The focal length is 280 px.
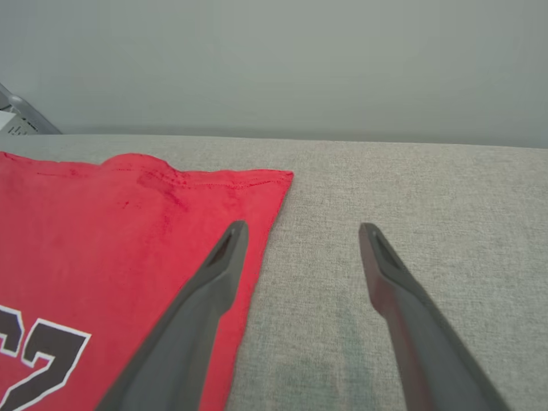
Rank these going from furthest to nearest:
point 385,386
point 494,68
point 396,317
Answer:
point 494,68
point 385,386
point 396,317

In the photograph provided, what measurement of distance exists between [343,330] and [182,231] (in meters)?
0.139

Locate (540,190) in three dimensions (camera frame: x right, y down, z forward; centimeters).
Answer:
(21.8, -1.2, 21.0)

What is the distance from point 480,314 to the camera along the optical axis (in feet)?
0.542

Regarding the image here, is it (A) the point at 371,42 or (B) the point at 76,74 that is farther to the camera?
(B) the point at 76,74

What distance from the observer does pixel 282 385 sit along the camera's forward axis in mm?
161

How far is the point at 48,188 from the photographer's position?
10.92 inches

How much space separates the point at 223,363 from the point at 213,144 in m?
0.206

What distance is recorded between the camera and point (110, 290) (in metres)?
0.206

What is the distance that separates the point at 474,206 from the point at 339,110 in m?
0.284

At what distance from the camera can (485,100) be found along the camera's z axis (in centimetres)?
36.6

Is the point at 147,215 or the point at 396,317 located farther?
the point at 147,215

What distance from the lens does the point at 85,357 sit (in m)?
0.182

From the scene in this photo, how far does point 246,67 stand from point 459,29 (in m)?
0.279

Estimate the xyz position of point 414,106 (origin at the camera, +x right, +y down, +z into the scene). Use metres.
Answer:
(0.209, -0.148, 0.402)

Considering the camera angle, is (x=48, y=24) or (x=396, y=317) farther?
(x=48, y=24)

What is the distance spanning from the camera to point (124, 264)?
0.708 feet

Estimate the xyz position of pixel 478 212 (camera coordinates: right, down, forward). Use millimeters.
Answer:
(158, 6, 205)

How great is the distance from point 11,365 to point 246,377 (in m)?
0.162

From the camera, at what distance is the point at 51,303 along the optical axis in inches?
8.22

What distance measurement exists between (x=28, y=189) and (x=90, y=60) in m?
0.309

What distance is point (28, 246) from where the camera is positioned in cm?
24.2

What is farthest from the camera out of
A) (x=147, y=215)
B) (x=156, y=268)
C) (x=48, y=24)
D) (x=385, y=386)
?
(x=48, y=24)
